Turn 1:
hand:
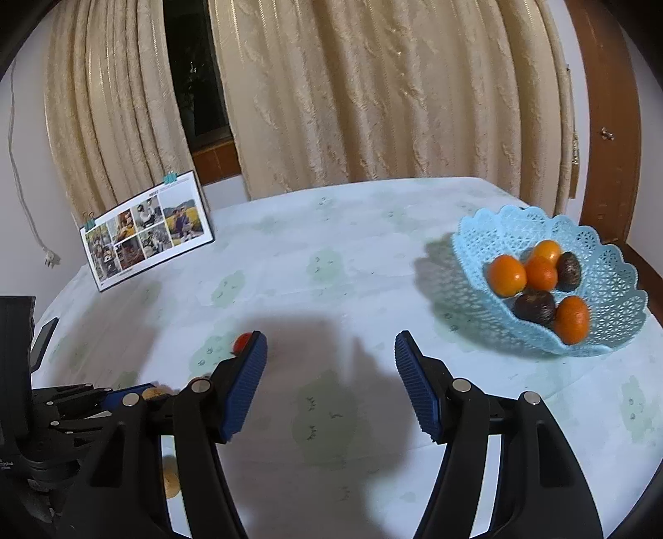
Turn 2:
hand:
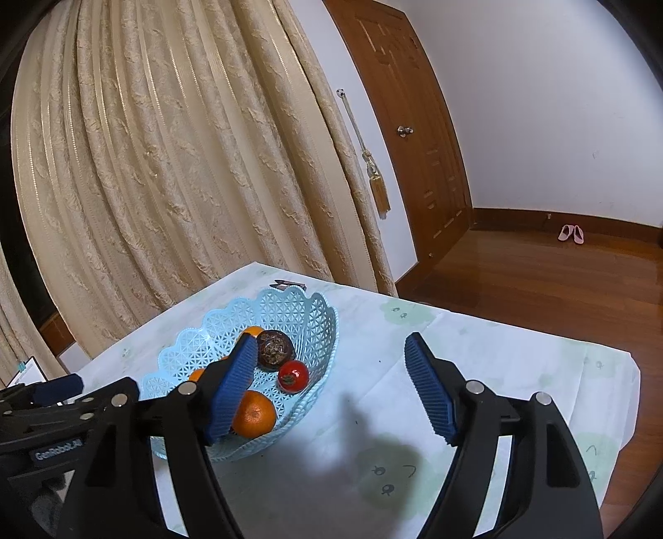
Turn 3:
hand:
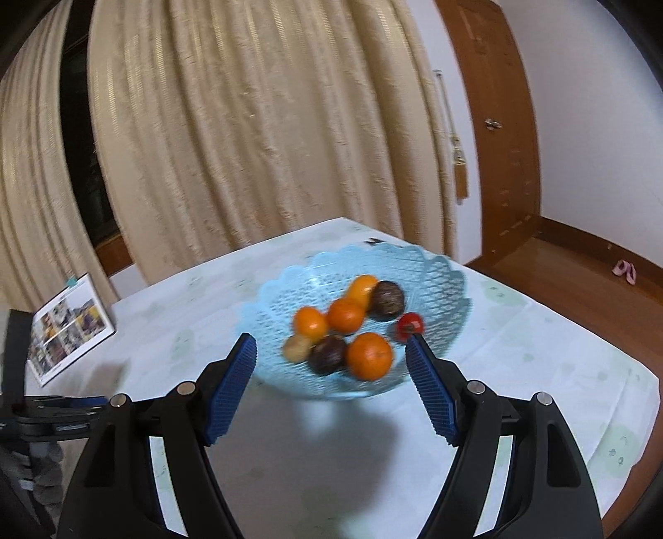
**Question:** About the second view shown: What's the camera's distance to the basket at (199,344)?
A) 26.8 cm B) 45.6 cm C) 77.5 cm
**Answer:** A

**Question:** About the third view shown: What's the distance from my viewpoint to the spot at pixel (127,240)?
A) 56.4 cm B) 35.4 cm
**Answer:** A

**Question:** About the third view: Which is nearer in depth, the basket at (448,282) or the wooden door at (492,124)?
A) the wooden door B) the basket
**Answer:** B

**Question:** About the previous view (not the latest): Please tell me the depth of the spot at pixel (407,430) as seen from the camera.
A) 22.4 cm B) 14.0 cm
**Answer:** B

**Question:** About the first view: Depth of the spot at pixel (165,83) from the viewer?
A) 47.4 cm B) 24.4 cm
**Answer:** A

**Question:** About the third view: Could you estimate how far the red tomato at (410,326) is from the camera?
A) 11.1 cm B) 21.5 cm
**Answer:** B

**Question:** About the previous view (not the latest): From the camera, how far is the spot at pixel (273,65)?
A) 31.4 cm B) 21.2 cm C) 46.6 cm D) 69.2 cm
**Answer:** D

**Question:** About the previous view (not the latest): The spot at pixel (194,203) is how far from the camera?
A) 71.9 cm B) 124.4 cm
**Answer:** A

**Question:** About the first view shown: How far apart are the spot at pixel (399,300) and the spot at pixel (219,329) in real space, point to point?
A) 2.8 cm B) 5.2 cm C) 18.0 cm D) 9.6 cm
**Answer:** C

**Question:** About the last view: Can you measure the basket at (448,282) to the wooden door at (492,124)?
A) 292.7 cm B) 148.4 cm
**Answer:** B

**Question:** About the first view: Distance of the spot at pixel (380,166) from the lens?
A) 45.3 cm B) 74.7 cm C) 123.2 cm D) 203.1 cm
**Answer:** B

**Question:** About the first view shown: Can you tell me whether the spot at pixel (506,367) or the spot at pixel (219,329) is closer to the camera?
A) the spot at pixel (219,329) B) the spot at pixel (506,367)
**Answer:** B

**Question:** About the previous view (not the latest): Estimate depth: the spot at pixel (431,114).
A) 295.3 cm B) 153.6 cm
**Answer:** B

